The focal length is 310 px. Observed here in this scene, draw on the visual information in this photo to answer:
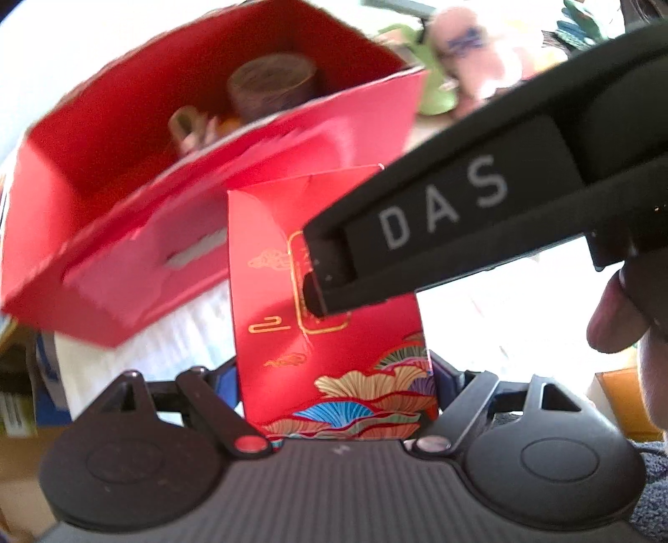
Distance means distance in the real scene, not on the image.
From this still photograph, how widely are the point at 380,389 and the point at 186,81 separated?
11.64 inches

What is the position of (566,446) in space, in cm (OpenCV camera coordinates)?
(5.1, 3.8, 4.7)

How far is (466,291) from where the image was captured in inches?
8.61

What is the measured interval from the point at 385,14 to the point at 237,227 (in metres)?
0.552

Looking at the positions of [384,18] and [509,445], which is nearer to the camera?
[509,445]

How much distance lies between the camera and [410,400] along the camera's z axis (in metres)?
0.108

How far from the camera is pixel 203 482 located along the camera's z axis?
4.4 cm

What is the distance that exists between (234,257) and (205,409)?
0.225 feet

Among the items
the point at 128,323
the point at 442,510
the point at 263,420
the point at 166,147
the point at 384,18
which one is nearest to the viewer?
the point at 442,510

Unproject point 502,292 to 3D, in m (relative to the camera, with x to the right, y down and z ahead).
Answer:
(0.127, 0.011, 0.216)

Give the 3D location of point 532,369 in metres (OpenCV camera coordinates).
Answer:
(0.150, 0.071, 0.196)

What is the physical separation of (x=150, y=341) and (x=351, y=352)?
184 mm

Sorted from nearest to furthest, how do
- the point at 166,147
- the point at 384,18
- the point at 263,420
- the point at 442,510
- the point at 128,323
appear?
the point at 442,510 → the point at 263,420 → the point at 128,323 → the point at 166,147 → the point at 384,18

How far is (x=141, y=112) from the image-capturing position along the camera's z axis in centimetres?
21.7

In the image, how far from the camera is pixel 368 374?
11.1 cm

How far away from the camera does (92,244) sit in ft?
0.371

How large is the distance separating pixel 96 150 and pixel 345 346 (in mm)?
304

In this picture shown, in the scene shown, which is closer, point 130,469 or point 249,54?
point 130,469

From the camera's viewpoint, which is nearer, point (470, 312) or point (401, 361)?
point (401, 361)

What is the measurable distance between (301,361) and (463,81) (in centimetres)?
30.3

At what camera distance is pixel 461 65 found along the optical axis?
239 millimetres

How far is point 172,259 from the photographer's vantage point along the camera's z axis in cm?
16.2

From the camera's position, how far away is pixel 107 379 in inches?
7.92
